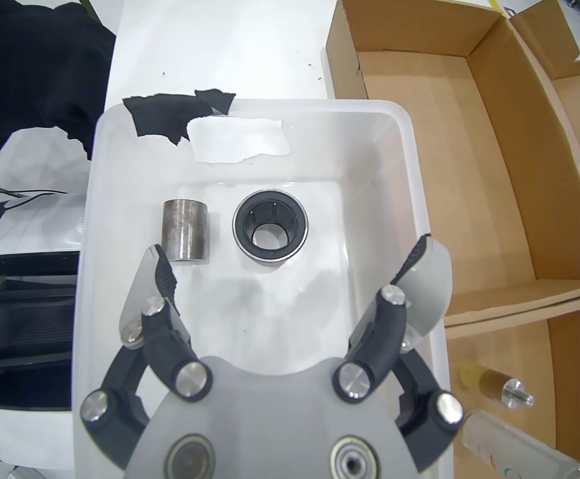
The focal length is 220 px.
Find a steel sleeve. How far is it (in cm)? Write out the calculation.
Location: (185, 231)
Endpoints: (185, 199), (185, 261)
Size in pixels = 261 - 199 = 62 px
Actual size ≈ 5.2 cm
Depth = focal length * actual size / size in pixels = 220 * 5.2 / 62 = 18.5 cm
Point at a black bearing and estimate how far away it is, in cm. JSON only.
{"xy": [269, 233], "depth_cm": 21.5}
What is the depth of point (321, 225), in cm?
21.9
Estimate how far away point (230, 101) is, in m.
0.129
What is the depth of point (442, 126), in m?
0.247
